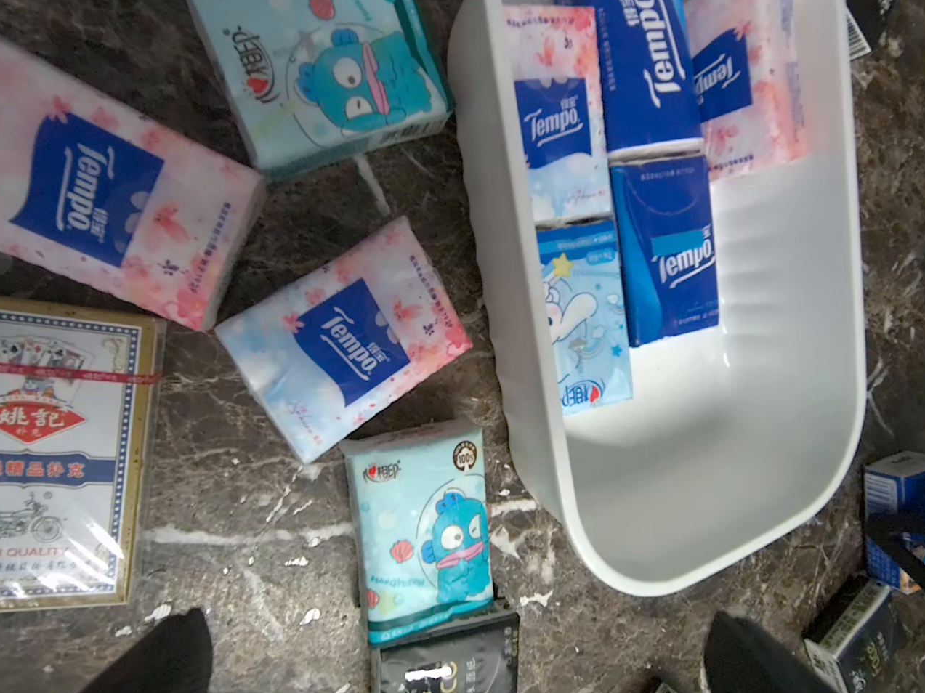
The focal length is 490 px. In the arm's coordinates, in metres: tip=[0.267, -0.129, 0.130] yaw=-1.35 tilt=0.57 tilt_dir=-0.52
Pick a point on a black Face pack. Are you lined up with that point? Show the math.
Black Face pack: pixel (443, 688)
Going straight down, the gripper lands at: (370, 500)
Offset right in the image ≈ 0.030 m
Offset up in the image ≈ -0.080 m
Image right, in the arm's axes = (cos(yaw), sin(yaw)) = (cos(-1.35), sin(-1.35)) = (0.219, -0.976)
Image up, in the arm's axes = (-sin(yaw), cos(yaw)) = (0.976, 0.219)
Move = offset right × image right + offset up × image up = 0.030 × (0.219, -0.976) + (-0.080) × (0.976, 0.219) = (-0.072, -0.047) m
Goal = tip + move = (0.267, -0.129) + (-0.072, -0.047) = (0.195, -0.176) m
Distance to move = √((-0.072)² + (-0.047)²) = 0.086 m
Lined up (within 0.02 m)? 0.086 ≥ 0.02, so no
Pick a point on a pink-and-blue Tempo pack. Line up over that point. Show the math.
Pink-and-blue Tempo pack: pixel (342, 341)
Going straight down, the gripper lands at: (370, 500)
Offset right in the image ≈ -0.009 m
Offset up in the image ≈ 0.054 m
Image right, in the arm's axes = (cos(yaw), sin(yaw)) = (cos(-1.35), sin(-1.35)) = (0.219, -0.976)
Image up, in the arm's axes = (-sin(yaw), cos(yaw)) = (0.976, 0.219)
Move = offset right × image right + offset up × image up = -0.009 × (0.219, -0.976) + 0.054 × (0.976, 0.219) = (0.051, 0.021) m
Goal = tip + move = (0.267, -0.129) + (0.051, 0.021) = (0.318, -0.108) m
Distance to move = √(0.051² + 0.021²) = 0.055 m
Already lined up (within 0.02 m)? 0.055 ≥ 0.02, so no
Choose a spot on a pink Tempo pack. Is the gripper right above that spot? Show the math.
Pink Tempo pack: pixel (85, 181)
Going straight down, the gripper lands at: (370, 500)
Offset right in the image ≈ -0.079 m
Offset up in the image ≈ 0.097 m
Image right, in the arm's axes = (cos(yaw), sin(yaw)) = (cos(-1.35), sin(-1.35)) = (0.219, -0.976)
Image up, in the arm's axes = (-sin(yaw), cos(yaw)) = (0.976, 0.219)
Move = offset right × image right + offset up × image up = -0.079 × (0.219, -0.976) + 0.097 × (0.976, 0.219) = (0.077, 0.098) m
Goal = tip + move = (0.267, -0.129) + (0.077, 0.098) = (0.344, -0.031) m
Distance to move = √(0.077² + 0.098²) = 0.125 m
Lined up (within 0.02 m)? 0.125 ≥ 0.02, so no
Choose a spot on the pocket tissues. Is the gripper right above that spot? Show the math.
Pocket tissues: pixel (620, 53)
Going straight down, the gripper lands at: (370, 500)
Offset right in the image ≈ 0.102 m
Offset up in the image ≈ 0.162 m
Image right, in the arm's axes = (cos(yaw), sin(yaw)) = (cos(-1.35), sin(-1.35)) = (0.219, -0.976)
Image up, in the arm's axes = (-sin(yaw), cos(yaw)) = (0.976, 0.219)
Move = offset right × image right + offset up × image up = 0.102 × (0.219, -0.976) + 0.162 × (0.976, 0.219) = (0.180, -0.064) m
Goal = tip + move = (0.267, -0.129) + (0.180, -0.064) = (0.447, -0.193) m
Distance to move = √(0.180² + (-0.064)²) = 0.191 m
Lined up (within 0.02 m)? 0.191 ≥ 0.02, so no
